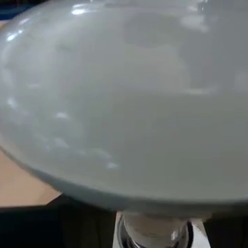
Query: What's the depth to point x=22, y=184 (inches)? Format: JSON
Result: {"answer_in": 9.8}
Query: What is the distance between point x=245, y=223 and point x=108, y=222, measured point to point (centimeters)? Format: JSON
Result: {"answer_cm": 4.0}
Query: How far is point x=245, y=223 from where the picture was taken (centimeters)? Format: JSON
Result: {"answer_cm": 6.0}
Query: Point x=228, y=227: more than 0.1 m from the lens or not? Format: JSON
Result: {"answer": false}
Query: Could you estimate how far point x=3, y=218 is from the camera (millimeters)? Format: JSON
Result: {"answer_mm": 36}
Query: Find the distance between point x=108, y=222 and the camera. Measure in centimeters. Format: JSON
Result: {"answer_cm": 7.1}
